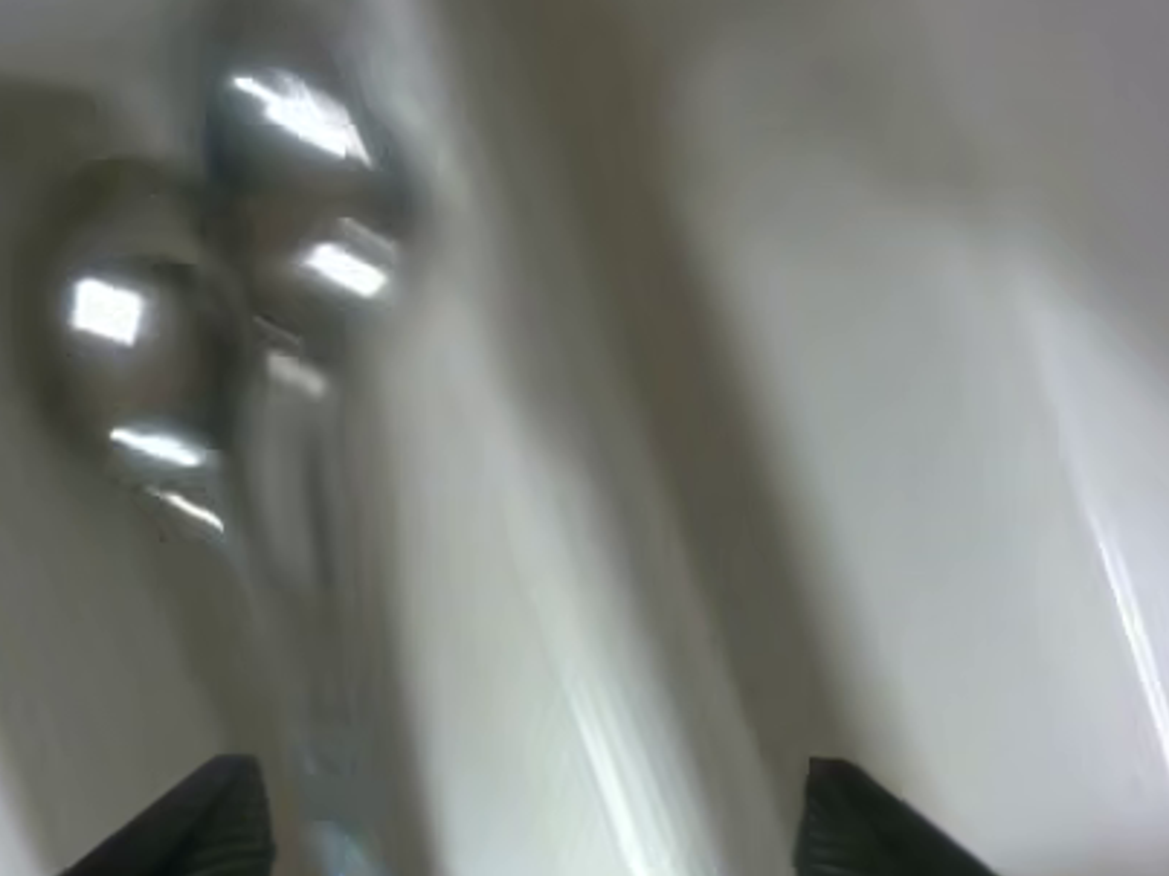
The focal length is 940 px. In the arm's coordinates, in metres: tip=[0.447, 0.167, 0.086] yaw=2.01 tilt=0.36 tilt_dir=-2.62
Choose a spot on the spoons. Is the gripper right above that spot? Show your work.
Spoons: at (230, 259)
Going straight down, the gripper lands at: (540, 600)
Offset right in the picture ≈ -0.060 m
Offset up in the picture ≈ 0.067 m
Picture right, in the arm's axes = (cos(yaw), sin(yaw)) = (cos(2.01), sin(2.01)) = (-0.425, 0.905)
Picture up, in the arm's axes = (-sin(yaw), cos(yaw)) = (-0.905, -0.425)
Move = offset right × picture right + offset up × picture up = -0.060 × (-0.425, 0.905) + 0.067 × (-0.905, -0.425) = (-0.035, -0.083) m
Target = tip + move = (0.447, 0.167) + (-0.035, -0.083) = (0.412, 0.084) m
Distance to move = √((-0.035)² + (-0.083)²) = 0.090 m
Lined up (within 0.02 m)? 0.090 ≥ 0.02, so no
